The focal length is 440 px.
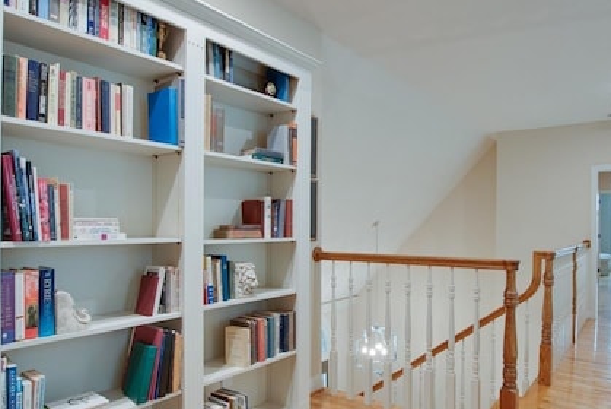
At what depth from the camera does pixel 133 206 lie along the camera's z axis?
2.13 m

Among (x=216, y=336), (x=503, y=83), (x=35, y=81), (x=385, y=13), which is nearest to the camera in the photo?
(x=35, y=81)

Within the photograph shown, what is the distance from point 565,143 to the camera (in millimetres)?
5444

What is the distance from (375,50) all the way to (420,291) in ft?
14.2

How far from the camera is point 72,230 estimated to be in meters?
1.76

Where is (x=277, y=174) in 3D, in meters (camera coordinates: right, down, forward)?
(-0.15, -0.18, 2.70)

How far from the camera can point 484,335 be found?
217 inches

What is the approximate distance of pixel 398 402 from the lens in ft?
15.9

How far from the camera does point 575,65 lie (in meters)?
3.45

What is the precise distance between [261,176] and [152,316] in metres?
1.08

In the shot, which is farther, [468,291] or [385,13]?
[468,291]

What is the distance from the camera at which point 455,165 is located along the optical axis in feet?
20.5

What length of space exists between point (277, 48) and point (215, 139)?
25.7 inches

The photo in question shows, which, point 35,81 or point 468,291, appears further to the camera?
point 468,291

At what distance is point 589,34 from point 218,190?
2.77 m

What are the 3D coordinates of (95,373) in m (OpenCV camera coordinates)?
(-0.89, 0.73, 1.98)

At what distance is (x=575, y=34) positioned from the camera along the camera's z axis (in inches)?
116

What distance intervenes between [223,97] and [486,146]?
5074mm

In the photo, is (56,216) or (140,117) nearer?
(56,216)

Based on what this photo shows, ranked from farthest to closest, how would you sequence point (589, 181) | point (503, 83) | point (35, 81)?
1. point (589, 181)
2. point (503, 83)
3. point (35, 81)

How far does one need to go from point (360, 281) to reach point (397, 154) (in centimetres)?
223

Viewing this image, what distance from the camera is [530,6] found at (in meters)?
2.63

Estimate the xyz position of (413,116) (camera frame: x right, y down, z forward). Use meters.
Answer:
(1.20, -0.96, 4.72)
